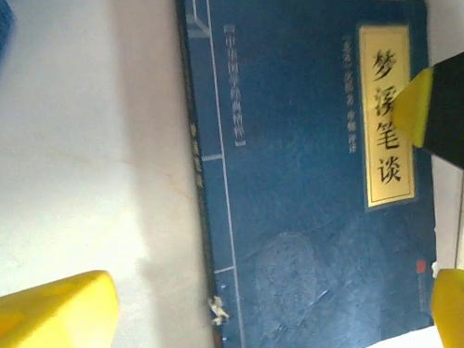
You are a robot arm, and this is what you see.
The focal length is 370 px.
Only counting the approach direction, the thick book located at (317,200) is forward of the fingertip plane by 7.9 cm.
To bring the tool in line with the thick book located at (317,200), nudge it right.
